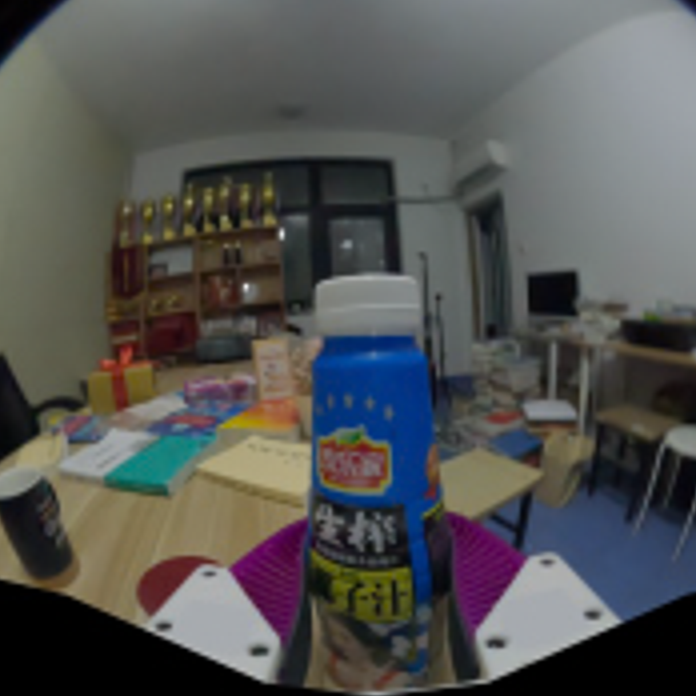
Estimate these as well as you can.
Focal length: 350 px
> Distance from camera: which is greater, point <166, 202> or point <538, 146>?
point <166, 202>
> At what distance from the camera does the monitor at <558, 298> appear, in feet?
7.6 feet
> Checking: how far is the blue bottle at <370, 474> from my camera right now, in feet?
0.3 feet
